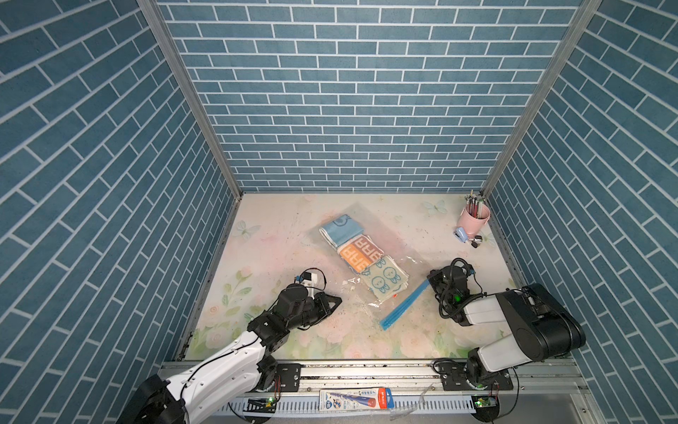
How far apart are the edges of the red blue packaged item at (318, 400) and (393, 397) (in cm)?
20.6
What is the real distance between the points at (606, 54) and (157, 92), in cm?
124.1
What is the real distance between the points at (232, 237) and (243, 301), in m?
0.30
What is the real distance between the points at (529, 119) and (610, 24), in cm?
32.5
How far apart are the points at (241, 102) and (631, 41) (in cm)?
111.0
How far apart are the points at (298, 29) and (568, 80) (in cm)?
83.9
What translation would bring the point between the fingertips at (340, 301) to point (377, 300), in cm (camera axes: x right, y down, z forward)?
12.2, 2.1, 7.0
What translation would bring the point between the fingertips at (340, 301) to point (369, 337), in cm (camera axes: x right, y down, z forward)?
9.4, 12.0, 2.0
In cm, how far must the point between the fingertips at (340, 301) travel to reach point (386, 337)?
18.9
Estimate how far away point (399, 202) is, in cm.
121.7
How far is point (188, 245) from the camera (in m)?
0.90
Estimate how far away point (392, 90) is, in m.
0.91
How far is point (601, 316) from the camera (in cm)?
69.5
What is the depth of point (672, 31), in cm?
54.3
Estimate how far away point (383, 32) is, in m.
0.77
